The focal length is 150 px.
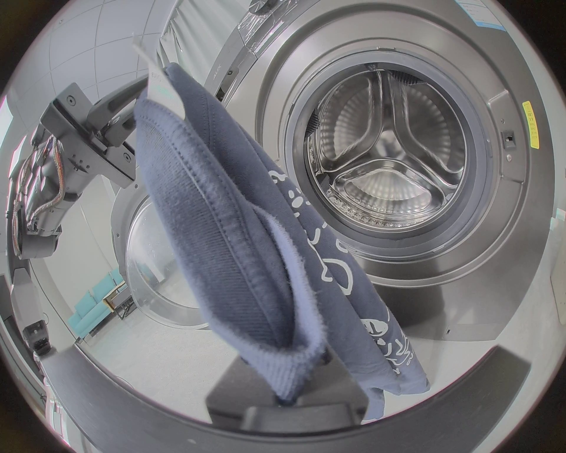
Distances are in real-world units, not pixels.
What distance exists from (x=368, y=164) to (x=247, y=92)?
40.7cm

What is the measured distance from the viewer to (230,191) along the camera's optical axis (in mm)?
62

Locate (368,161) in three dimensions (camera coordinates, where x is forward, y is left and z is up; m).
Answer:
(0.432, -0.274, 0.210)

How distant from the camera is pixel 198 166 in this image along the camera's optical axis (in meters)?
0.053

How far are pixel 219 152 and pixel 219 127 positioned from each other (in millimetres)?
17

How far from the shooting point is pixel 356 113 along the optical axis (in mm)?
377

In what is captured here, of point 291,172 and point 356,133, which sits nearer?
point 291,172

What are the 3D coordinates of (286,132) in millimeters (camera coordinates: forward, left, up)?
(244, -6, 165)

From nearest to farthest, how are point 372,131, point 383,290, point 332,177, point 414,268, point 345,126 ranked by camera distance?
point 414,268 → point 383,290 → point 372,131 → point 345,126 → point 332,177

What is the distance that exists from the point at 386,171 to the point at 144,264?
711 mm

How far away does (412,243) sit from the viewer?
21.4 centimetres

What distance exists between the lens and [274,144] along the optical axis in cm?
28.3

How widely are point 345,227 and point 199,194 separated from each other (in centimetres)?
31.8

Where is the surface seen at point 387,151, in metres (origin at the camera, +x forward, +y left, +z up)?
(0.372, -0.309, 0.224)

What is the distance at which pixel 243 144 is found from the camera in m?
0.082

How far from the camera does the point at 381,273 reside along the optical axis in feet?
0.894

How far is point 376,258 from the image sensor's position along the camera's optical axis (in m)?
0.262

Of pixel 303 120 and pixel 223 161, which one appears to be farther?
pixel 303 120

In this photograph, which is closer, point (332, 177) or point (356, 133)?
point (356, 133)

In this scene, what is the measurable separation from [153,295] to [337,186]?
684mm

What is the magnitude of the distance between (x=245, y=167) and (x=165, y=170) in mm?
42

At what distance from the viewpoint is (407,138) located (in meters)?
0.314

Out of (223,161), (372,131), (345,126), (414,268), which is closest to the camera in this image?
(223,161)
